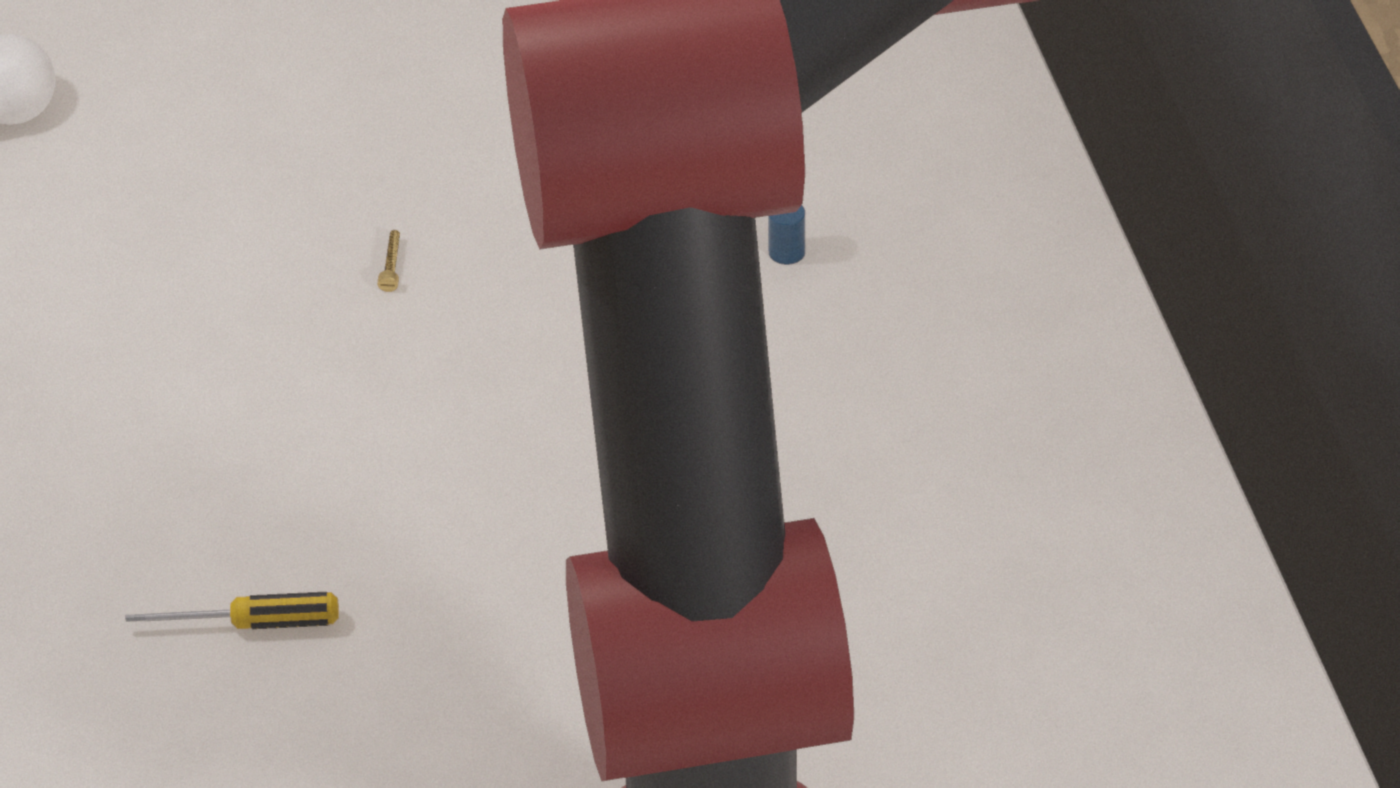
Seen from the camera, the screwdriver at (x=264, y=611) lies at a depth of seven feet.
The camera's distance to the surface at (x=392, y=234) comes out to seven feet.
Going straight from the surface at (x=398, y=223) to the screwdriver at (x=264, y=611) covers one foot.
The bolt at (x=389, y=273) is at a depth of seven feet.
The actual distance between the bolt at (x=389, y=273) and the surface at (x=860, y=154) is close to one foot.
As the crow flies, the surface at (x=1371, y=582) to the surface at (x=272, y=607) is two feet.
